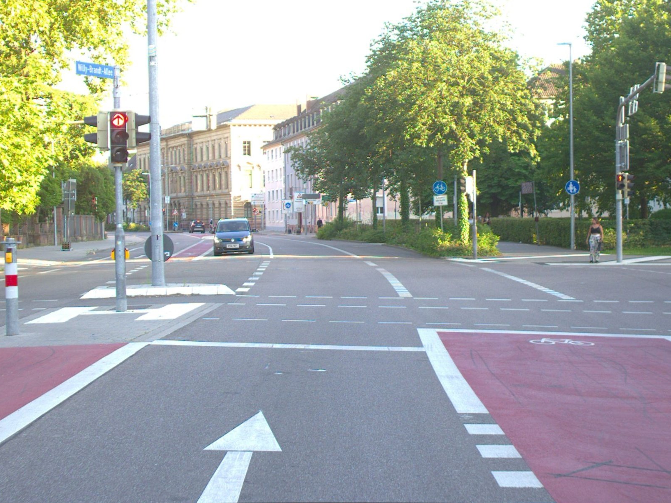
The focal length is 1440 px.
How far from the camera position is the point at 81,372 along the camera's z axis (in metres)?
13.9

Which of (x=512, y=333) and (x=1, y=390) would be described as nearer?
(x=1, y=390)

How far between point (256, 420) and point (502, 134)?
44.2 metres

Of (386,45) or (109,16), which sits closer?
(109,16)

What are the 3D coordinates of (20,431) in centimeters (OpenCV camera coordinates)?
(-224, 127, 1022)

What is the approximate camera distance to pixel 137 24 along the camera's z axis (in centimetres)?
5147

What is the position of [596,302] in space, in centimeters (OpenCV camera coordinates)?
(504, 99, 2775)

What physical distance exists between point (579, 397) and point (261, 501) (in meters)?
5.46

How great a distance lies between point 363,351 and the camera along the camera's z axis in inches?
648

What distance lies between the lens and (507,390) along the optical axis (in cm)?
1304

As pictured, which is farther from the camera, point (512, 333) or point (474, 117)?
point (474, 117)

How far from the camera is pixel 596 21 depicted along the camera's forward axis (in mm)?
68240

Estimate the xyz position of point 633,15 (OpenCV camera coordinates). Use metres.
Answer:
(13.75, -10.82, 66.38)

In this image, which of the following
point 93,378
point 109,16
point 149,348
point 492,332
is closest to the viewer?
point 93,378

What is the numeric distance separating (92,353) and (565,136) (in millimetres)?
54319

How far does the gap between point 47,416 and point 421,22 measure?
2101 inches

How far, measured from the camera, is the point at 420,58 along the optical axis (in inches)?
2162

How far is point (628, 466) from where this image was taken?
29.9 feet

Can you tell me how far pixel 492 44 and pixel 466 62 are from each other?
489cm

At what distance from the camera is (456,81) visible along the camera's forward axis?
5699 centimetres

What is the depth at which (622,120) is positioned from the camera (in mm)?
58033

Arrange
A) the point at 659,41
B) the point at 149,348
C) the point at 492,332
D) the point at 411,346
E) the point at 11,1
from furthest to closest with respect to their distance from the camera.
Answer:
1. the point at 659,41
2. the point at 11,1
3. the point at 492,332
4. the point at 411,346
5. the point at 149,348

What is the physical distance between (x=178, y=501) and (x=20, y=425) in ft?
10.1
